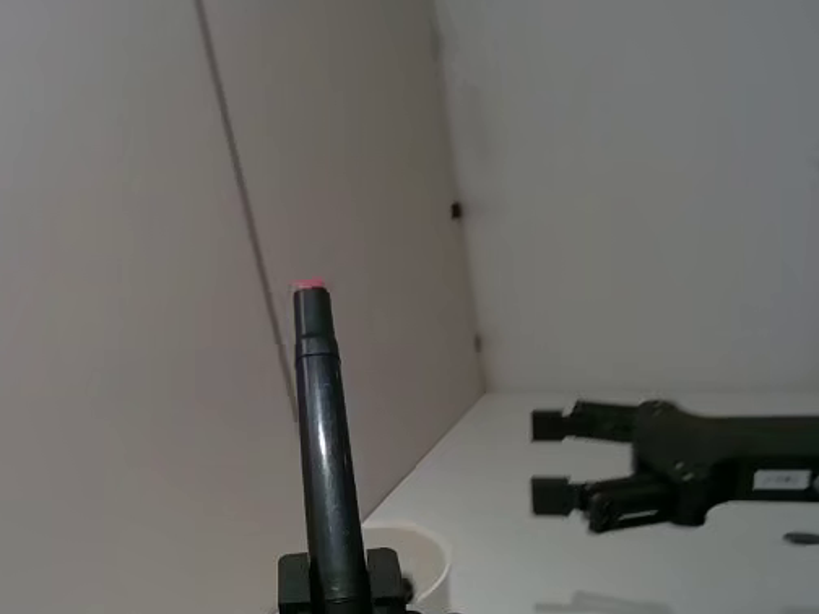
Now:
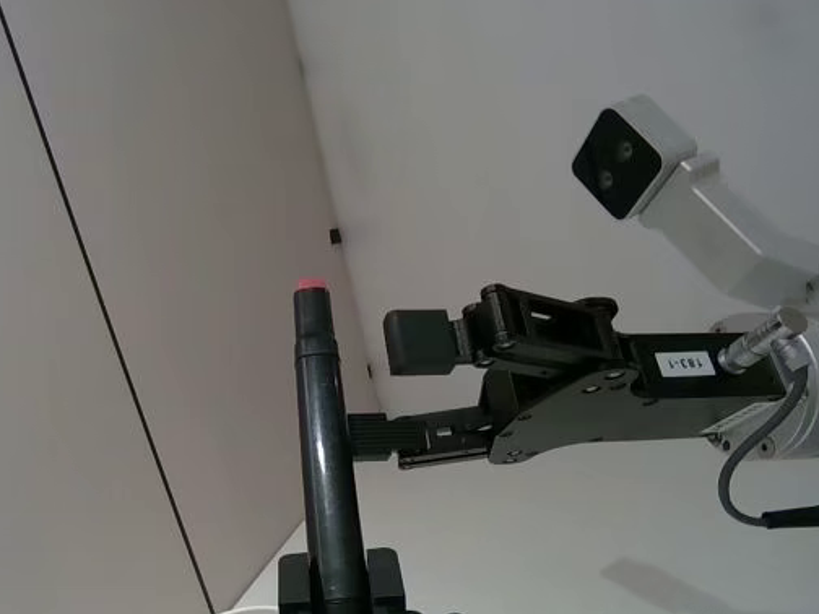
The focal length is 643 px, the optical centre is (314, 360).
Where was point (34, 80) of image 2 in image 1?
[217, 54]
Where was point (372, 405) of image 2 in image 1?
[477, 375]
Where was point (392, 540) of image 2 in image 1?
[494, 497]
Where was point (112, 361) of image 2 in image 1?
[262, 307]
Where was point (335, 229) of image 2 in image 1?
[456, 204]
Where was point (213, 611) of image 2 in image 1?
hidden
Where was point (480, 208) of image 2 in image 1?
[604, 189]
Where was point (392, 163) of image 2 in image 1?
[519, 141]
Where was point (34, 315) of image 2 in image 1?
[206, 261]
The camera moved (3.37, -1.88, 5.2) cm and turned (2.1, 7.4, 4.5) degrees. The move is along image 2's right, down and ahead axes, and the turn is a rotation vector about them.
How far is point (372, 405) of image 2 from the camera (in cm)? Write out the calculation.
In image 1: (477, 375)
Lens distortion: small
Corrected for the turn = (477, 375) rotated by (-2.1, -7.4, -4.5) degrees = (393, 389)
Parallax in x = 393 - 372 = 21 px
Pixels from centre = 393 - 314 = 79 px
Depth = (focal length * move right - pixels from centre * move ahead) / parallax = (643 * 3.37 - 79 * 5.2) / 21 = (2166.91 - 410.8) / 21 = 1756.11 / 21 = 83.6 cm
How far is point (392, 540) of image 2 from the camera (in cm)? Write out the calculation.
In image 1: (494, 497)
Lens distortion: small
Corrected for the turn = (494, 497) rotated by (-2.1, -7.4, -4.5) degrees = (419, 507)
Parallax in y = 507 - 540 = -33 px
Pixels from centre = 507 - 360 = 147 px
Depth = (focal length * move down - pixels from centre * move ahead) / parallax = (643 * (-1.88) - 147 * 5.2) / (-33) = (-1208.84 - 764.4) / (-33) = -1973.24 / (-33) = 59.8 cm
